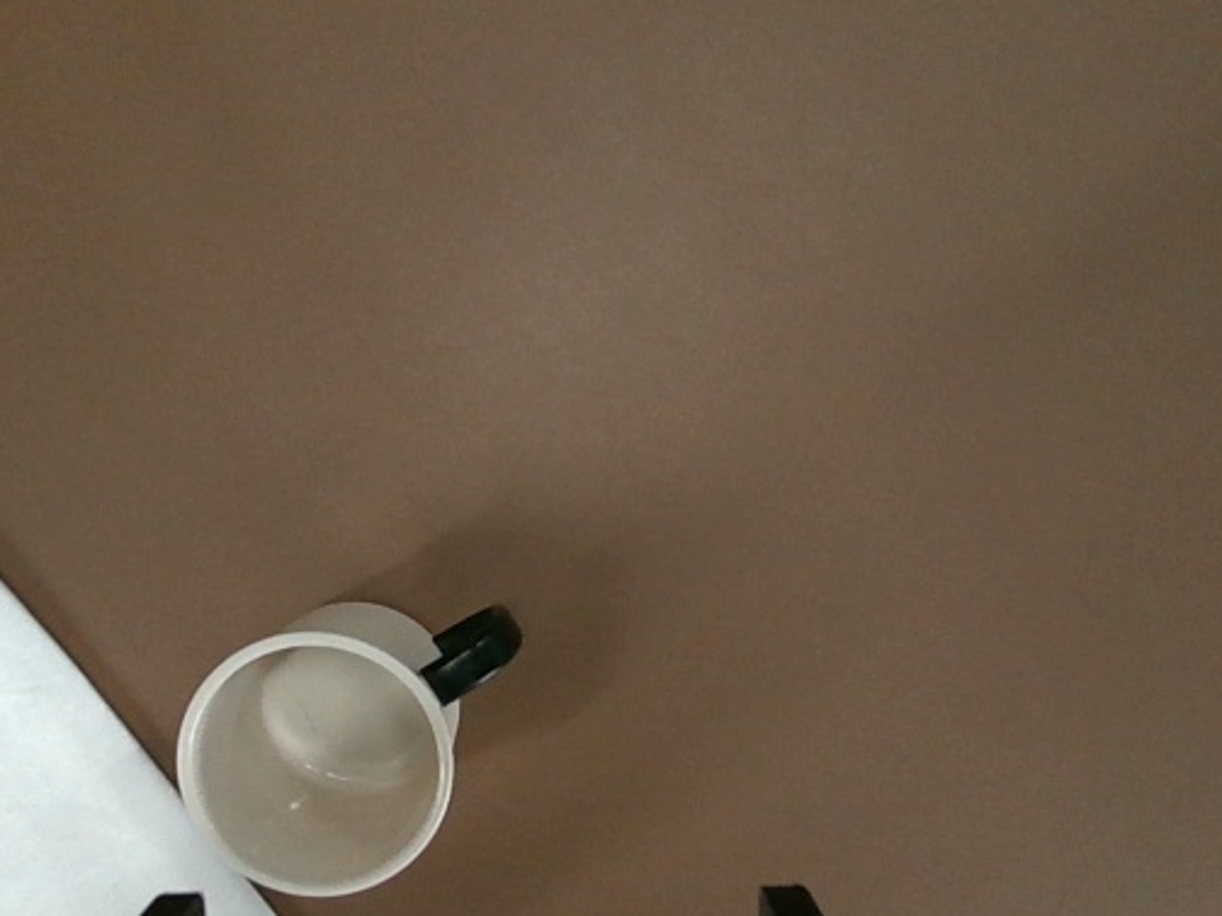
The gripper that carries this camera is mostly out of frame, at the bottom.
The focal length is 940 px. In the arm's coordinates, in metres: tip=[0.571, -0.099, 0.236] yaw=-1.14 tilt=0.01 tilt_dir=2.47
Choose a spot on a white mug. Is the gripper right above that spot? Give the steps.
White mug: at (321, 759)
Going straight down, the gripper lands at: (523, 648)
Error right in the image ≈ -0.091 m
Error up in the image ≈ -0.058 m
Image right, in the arm's axes = (cos(yaw), sin(yaw)) = (cos(-1.14), sin(-1.14)) = (0.418, -0.909)
Image up, in the arm's axes = (-sin(yaw), cos(yaw)) = (0.909, 0.418)
Move = error right * image right + error up * image up = -0.091 * (0.418, -0.909) + (-0.058) * (0.909, 0.418) = (-0.091, 0.058) m
Target = tip + move = (0.571, -0.099) + (-0.091, 0.058) = (0.480, -0.041) m
Length of the move = sqrt((-0.091)^2 + 0.058^2) = 0.108 m
Lined up (within 0.02 m)? 0.108 >= 0.02, so no
